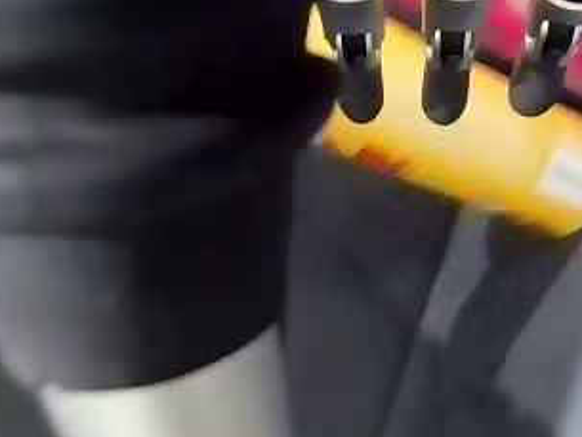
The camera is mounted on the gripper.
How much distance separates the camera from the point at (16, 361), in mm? about 98 millimetres
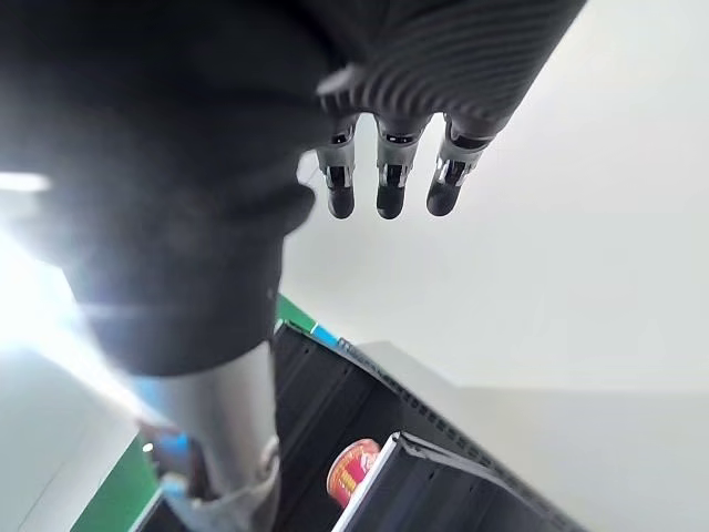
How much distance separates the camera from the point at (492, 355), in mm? about 505 millimetres
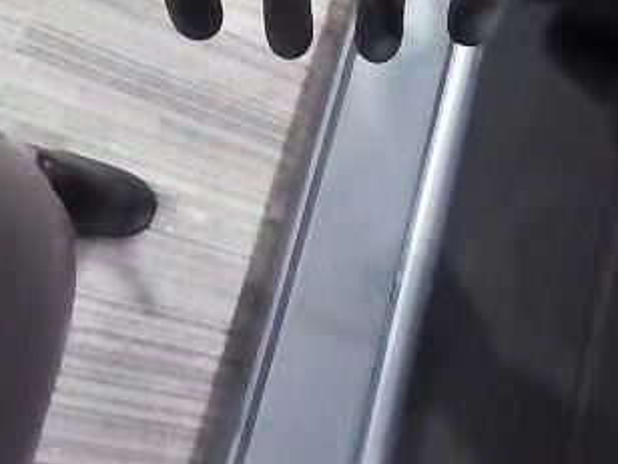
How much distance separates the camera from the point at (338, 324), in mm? about 494 millimetres
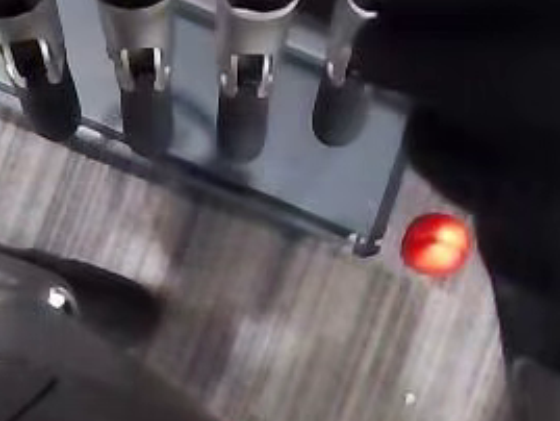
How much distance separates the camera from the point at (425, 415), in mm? about 563 millimetres
